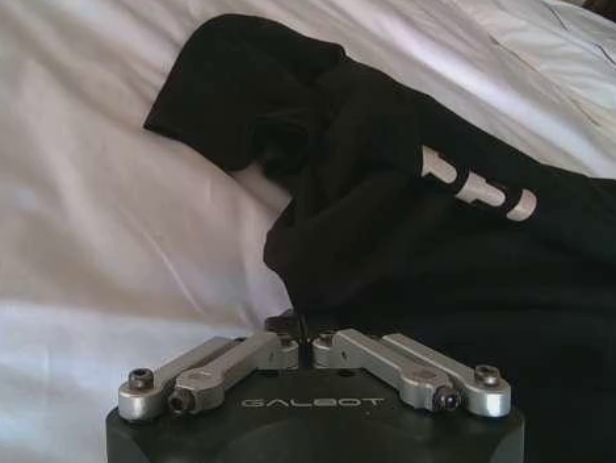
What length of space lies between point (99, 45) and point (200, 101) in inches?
3.90

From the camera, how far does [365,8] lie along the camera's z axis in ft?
2.499

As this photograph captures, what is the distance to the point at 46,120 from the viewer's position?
10.95 inches

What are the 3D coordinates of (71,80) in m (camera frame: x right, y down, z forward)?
(-0.152, -0.097, 0.317)

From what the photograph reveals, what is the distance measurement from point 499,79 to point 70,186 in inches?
25.36

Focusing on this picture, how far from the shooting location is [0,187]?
232 mm

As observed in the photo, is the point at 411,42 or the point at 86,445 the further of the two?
the point at 411,42

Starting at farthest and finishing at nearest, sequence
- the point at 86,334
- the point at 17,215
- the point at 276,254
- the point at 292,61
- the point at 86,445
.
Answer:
the point at 292,61 → the point at 276,254 → the point at 17,215 → the point at 86,334 → the point at 86,445

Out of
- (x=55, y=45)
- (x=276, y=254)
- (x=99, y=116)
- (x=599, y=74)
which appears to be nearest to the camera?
(x=276, y=254)

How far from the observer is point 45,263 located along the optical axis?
215mm

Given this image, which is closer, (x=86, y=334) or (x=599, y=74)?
(x=86, y=334)

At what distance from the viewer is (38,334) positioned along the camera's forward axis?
7.55 inches

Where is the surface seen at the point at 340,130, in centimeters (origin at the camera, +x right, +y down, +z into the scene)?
(2.0, -6.1, 31.5)

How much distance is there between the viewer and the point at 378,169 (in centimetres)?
31.5

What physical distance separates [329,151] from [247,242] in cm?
7.6

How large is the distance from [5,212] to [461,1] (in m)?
1.234

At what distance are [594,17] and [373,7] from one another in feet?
4.429

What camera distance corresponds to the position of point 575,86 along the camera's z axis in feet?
3.050

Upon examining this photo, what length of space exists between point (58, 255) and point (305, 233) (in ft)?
0.395

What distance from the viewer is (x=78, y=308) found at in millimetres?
207

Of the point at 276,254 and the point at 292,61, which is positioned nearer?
the point at 276,254

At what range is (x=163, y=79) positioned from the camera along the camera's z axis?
1.219 feet

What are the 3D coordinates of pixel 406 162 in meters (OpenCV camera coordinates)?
(0.059, -0.042, 0.316)
